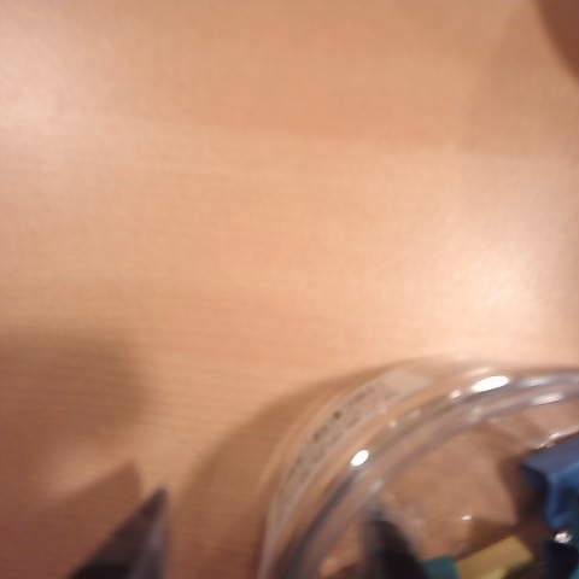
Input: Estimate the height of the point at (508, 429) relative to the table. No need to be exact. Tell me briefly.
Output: Its height is 0 cm.
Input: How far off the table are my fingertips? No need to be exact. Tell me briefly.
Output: The tips are 5 cm up.
